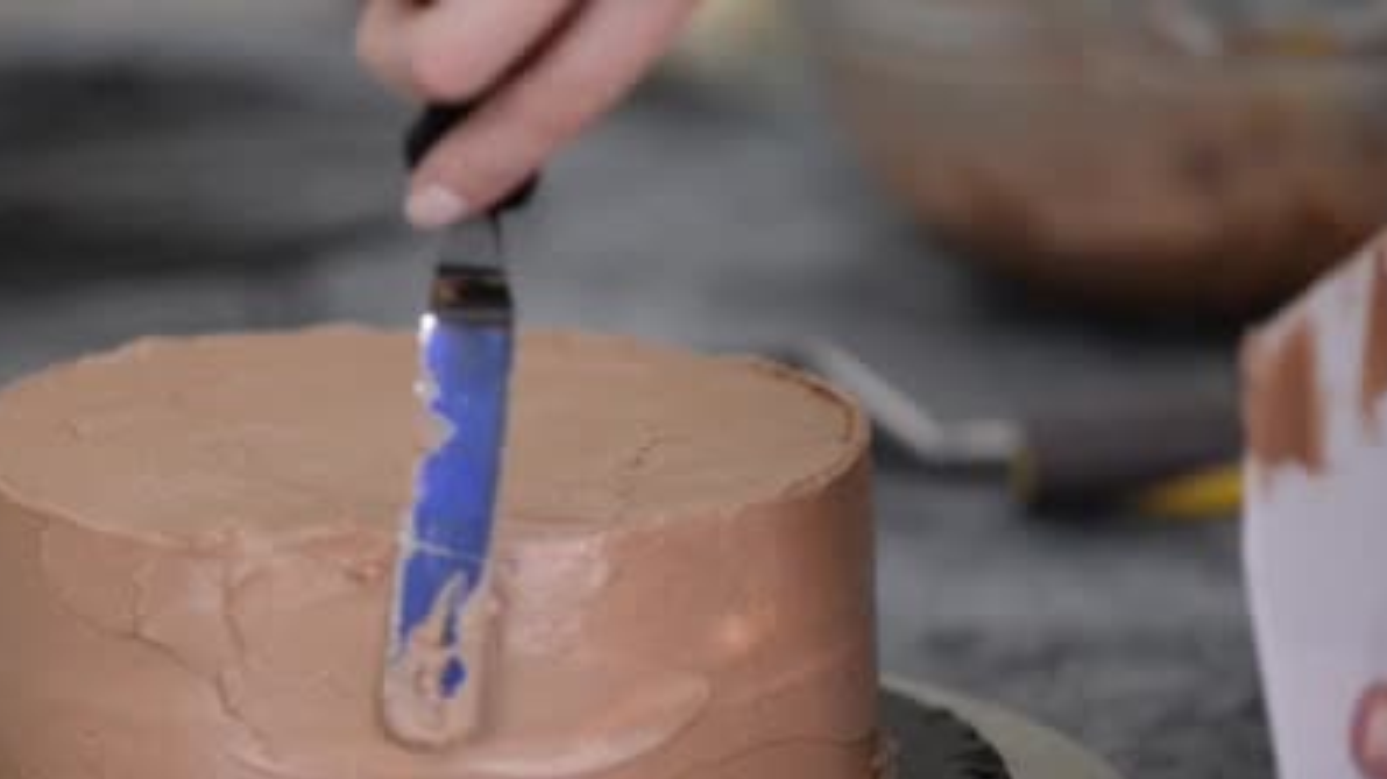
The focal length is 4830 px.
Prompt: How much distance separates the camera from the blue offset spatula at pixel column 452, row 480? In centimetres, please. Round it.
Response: 101

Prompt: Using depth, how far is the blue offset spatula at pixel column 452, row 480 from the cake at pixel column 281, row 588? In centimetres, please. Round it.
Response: 4

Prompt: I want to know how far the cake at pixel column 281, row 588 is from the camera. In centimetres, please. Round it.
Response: 101

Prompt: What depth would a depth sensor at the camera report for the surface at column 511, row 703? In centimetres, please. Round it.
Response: 101

